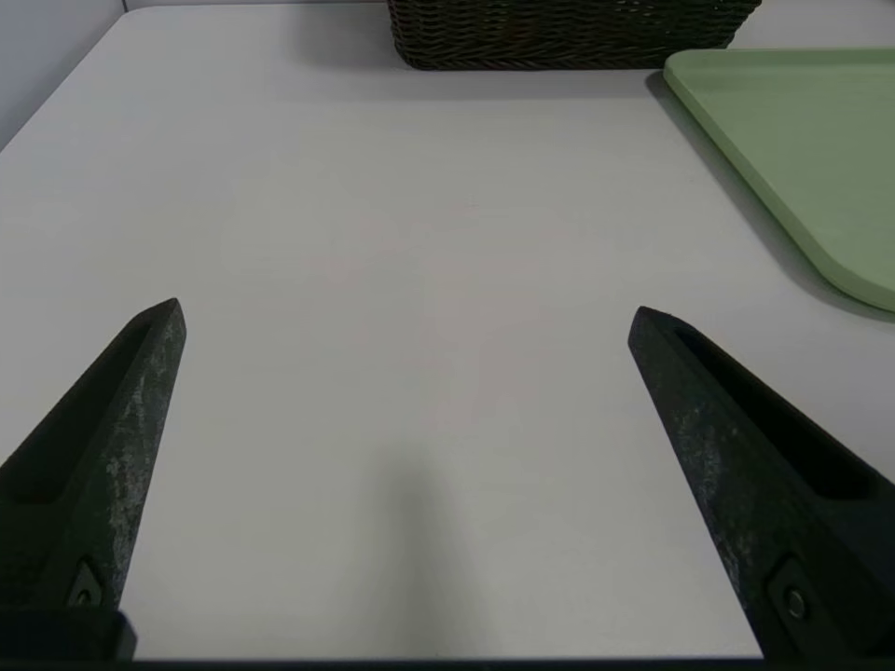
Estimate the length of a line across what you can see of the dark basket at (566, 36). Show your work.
Actual size ≈ 23.7 cm
Edges: (392, 35), (734, 35)
Size in the image = 734 - 392 = 342 px
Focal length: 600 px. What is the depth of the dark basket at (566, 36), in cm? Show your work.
Depth = focal length × actual size / size in the image = 600 × 23.7 / 342 = 41.6 cm
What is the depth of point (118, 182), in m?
0.335
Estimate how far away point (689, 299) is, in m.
0.257
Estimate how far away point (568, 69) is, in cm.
43.3
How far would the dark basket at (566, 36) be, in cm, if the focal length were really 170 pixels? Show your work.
Depth = focal length × actual size / size in the image = 170 × 23.7 / 342 = 11.8 cm
